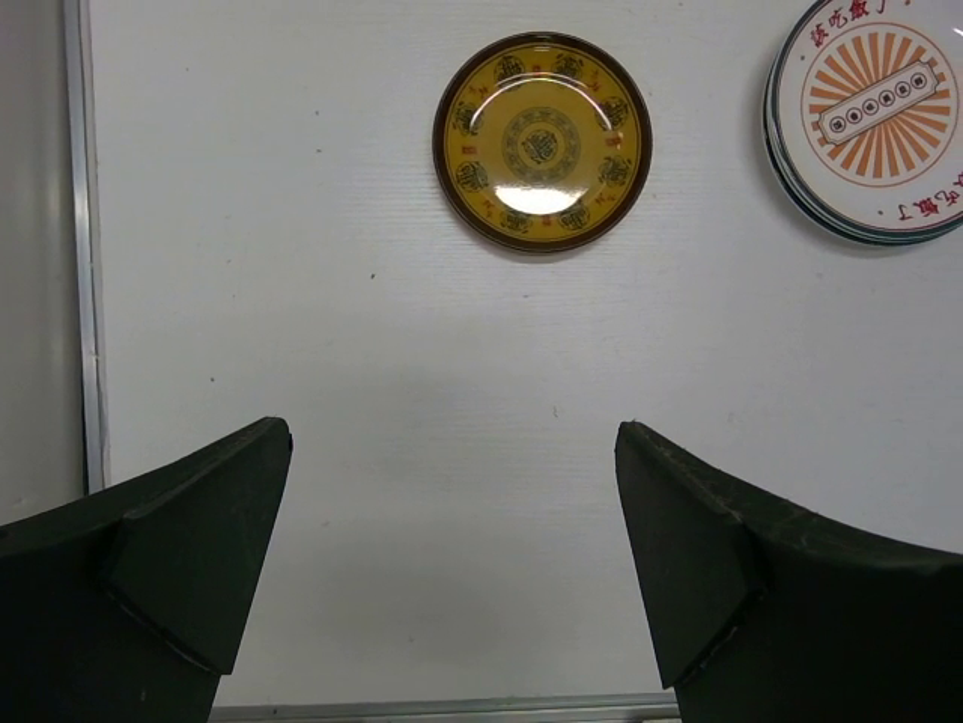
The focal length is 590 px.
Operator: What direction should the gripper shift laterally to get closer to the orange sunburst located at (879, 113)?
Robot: Right.
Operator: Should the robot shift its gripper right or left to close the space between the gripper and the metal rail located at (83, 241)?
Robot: Left.
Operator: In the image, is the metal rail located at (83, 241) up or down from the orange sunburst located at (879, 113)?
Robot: Down.
